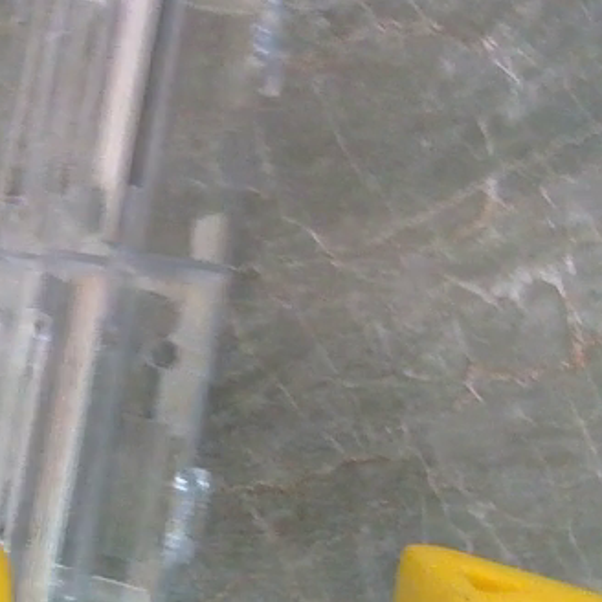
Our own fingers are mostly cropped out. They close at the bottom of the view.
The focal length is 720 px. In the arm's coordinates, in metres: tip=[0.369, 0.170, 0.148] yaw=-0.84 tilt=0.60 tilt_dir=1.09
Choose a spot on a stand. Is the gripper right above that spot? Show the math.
Stand: pixel (103, 408)
Spot straight below the gripper: (303, 467)
Offset right in the picture ≈ -0.064 m
Offset up in the picture ≈ 0.017 m
Picture right, in the arm's axes = (cos(yaw), sin(yaw)) = (cos(-0.84), sin(-0.84)) = (0.667, -0.745)
Picture up, in the arm's axes = (-sin(yaw), cos(yaw)) = (0.745, 0.667)
Move = offset right * picture right + offset up * picture up = -0.064 * (0.667, -0.745) + 0.017 * (0.745, 0.667) = (-0.030, 0.059) m
New position = tip + move = (0.369, 0.170) + (-0.030, 0.059) = (0.339, 0.229) m
Length of the move = sqrt((-0.030)^2 + 0.059^2) = 0.066 m
Lined up (within 0.02 m)? 0.066 >= 0.02, so no
